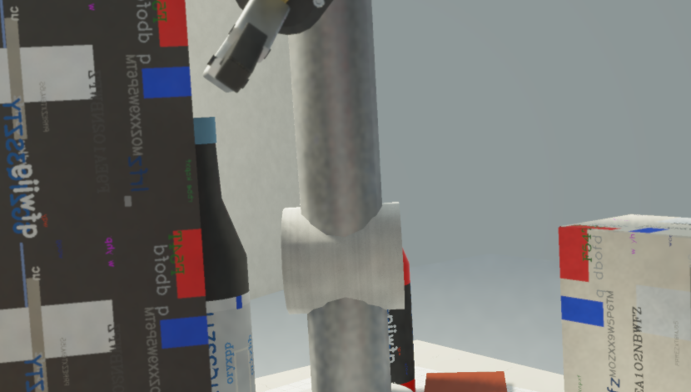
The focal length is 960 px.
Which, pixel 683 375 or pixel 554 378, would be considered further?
pixel 554 378

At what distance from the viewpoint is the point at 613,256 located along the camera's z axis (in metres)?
0.516

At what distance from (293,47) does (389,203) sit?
122 millimetres

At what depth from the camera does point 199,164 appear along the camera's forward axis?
61.4cm

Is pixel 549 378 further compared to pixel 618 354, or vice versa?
pixel 549 378

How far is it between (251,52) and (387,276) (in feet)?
0.986

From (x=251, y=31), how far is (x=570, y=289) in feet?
0.899

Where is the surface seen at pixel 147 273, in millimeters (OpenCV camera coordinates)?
(-94, 37, 456)

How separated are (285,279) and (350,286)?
42 millimetres

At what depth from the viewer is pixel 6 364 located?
445 millimetres

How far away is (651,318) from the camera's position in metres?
0.500

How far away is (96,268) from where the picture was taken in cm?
45.1

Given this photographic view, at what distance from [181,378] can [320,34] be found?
0.233m

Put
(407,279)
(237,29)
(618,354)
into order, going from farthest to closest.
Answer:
1. (407,279)
2. (618,354)
3. (237,29)

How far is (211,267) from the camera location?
60.5cm

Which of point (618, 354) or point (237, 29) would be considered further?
point (618, 354)

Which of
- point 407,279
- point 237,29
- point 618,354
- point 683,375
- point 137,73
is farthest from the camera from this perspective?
point 407,279

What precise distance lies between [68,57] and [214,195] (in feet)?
0.638

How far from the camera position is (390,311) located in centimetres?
74.6

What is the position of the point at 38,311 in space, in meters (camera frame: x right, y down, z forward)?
(-0.143, 0.054, 0.447)

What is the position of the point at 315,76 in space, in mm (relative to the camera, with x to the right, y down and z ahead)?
(-18, -74, 593)

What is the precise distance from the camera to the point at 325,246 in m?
0.612

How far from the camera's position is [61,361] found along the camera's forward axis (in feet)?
1.477
